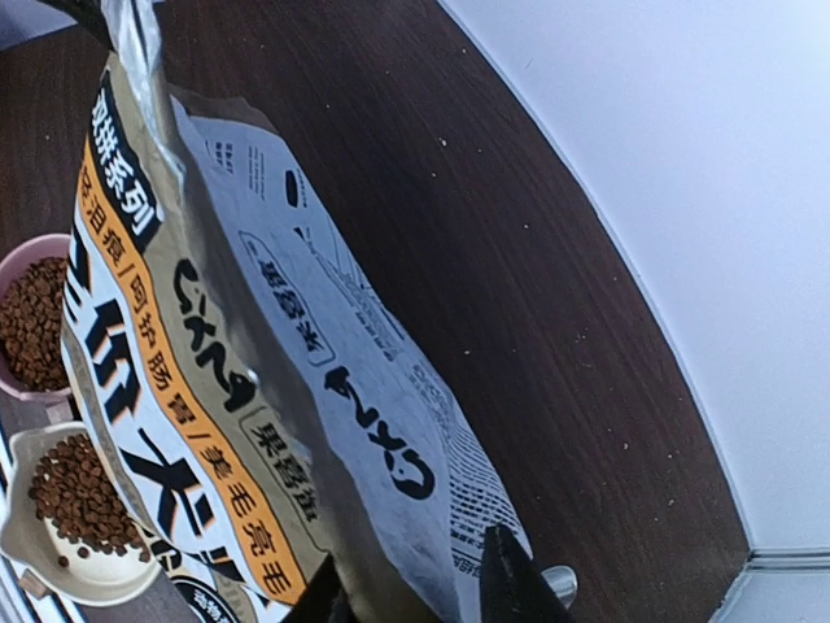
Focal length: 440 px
Which one are the fingertips closer to: the bag at [275, 428] or the white bowl at [101, 580]? -> bag
The kibble at [73, 493], relative to the gripper: left side or right side? -> left
What's the approach distance from the fingertips to the pink bowl at [53, 245]? Use mm. Number only. -> 190
Determine the axial distance between the fingertips and the kibble at [73, 493]. Use mm. Number only. -> 86
